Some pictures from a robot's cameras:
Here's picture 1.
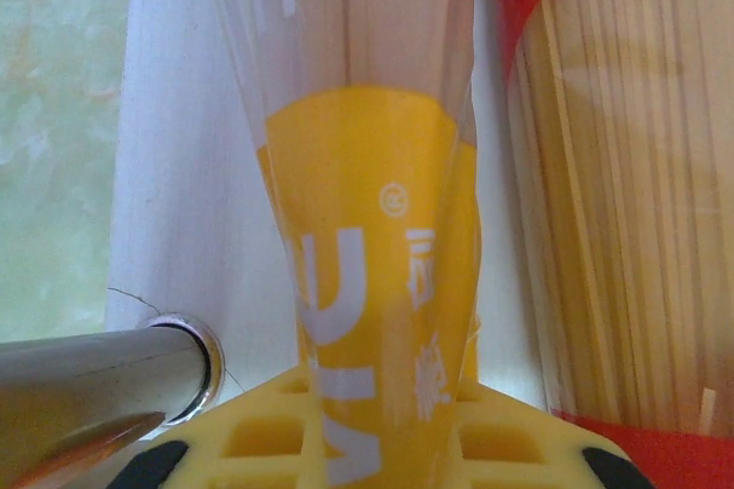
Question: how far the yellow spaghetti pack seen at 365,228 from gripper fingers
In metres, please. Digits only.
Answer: 0.051

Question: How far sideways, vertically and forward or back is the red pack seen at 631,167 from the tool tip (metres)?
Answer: right: 0.053, up: 0.032, forward: 0.026

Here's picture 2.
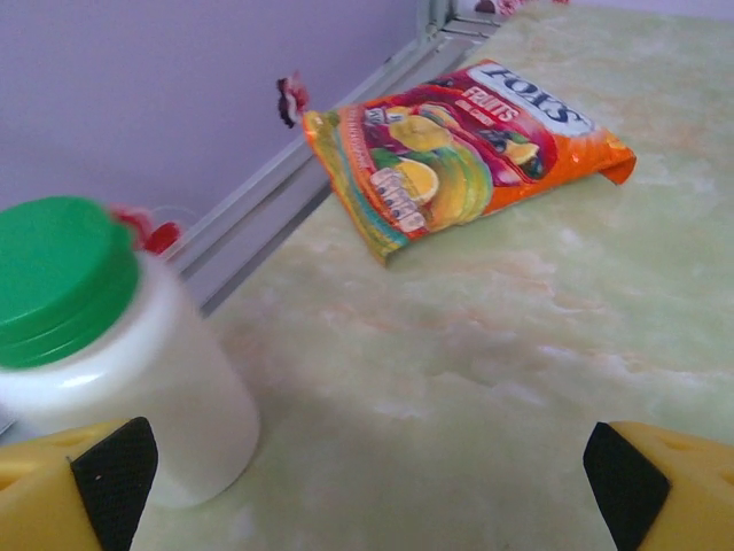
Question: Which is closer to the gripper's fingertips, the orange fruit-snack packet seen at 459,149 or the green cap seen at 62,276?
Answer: green cap

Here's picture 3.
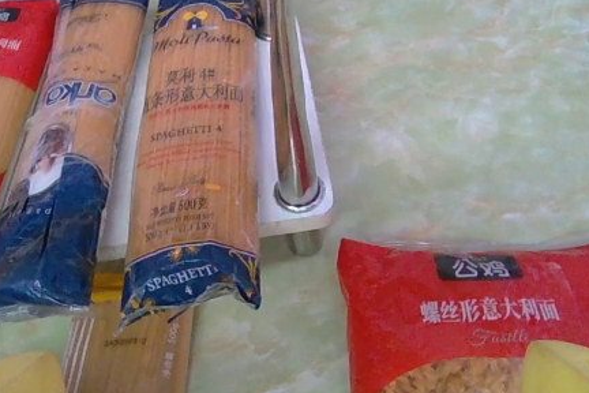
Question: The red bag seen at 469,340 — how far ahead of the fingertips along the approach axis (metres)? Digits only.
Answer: 0.153

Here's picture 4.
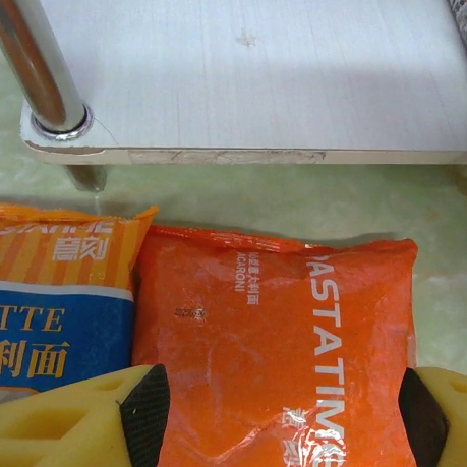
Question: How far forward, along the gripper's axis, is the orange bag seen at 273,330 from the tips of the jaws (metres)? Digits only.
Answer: 0.089

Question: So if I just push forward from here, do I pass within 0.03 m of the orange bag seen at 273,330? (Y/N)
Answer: N

